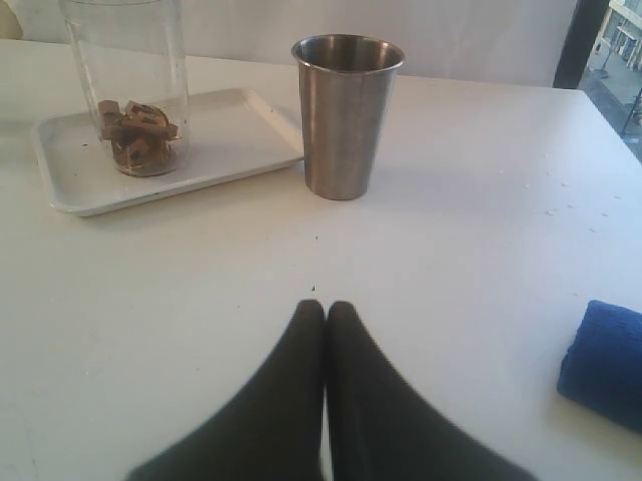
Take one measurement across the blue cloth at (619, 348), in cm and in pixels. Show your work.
Actual size ≈ 6.0 cm
Edge pixels: (596, 411), (634, 312)
Size in the image = √((634 - 596)² + (411 - 312)²) = 106 px
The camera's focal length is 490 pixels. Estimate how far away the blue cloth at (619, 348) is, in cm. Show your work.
Depth = focal length · actual size / size in the image = 490 · 6.0 / 106 = 27.7 cm
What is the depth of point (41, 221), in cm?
41.6
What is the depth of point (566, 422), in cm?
28.3
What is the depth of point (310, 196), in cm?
46.1
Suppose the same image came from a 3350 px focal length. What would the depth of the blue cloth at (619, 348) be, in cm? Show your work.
Depth = focal length · actual size / size in the image = 3350 · 6.0 / 106 = 189.6 cm
